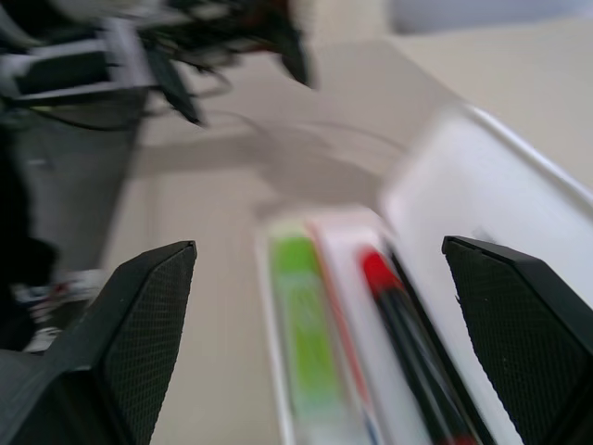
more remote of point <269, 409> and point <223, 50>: point <223, 50>
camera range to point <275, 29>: 26 cm
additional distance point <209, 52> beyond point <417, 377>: 9 cm
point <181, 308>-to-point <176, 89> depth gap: 15 cm
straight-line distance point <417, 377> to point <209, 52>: 26 cm
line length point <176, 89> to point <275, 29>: 8 cm
